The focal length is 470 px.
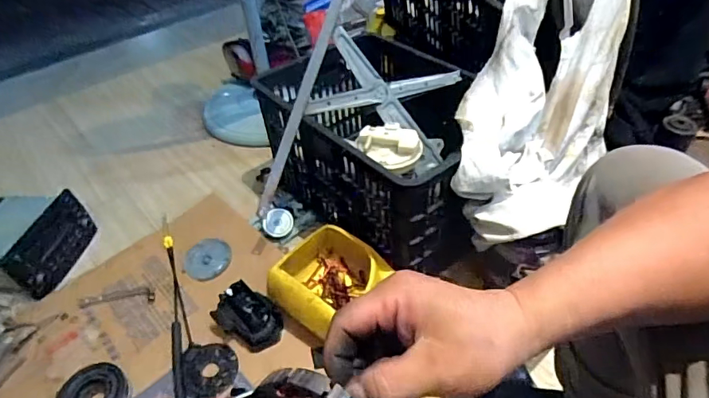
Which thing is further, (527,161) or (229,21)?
(229,21)

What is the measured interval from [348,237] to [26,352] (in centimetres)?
63.2

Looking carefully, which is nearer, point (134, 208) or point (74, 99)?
point (134, 208)

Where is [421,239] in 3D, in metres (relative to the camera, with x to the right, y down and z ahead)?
(0.117, 0.072, 0.829)

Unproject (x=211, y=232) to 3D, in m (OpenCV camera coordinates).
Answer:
(-0.312, 0.072, 1.029)

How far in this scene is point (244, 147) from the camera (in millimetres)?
1323

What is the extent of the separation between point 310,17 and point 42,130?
3.007 feet

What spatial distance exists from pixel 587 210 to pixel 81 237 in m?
1.028

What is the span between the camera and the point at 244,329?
801 millimetres

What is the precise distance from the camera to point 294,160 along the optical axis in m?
1.044

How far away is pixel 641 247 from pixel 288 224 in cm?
81.7

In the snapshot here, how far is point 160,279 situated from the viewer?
96.6cm

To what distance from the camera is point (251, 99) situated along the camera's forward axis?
136.9 cm

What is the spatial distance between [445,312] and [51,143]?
1514mm

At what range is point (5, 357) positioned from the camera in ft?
2.777

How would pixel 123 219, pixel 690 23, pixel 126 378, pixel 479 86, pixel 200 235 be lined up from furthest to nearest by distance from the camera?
pixel 690 23
pixel 123 219
pixel 200 235
pixel 479 86
pixel 126 378

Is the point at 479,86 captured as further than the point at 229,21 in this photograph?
No

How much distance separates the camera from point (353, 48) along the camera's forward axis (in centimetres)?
87.5

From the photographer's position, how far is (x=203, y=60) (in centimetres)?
170.2

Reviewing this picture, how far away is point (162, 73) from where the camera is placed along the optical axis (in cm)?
172.5

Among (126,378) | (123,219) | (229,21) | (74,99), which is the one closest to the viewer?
(126,378)

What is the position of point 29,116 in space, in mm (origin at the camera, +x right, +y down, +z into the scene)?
(-1055, -268, 1531)

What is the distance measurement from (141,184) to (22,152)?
468 millimetres
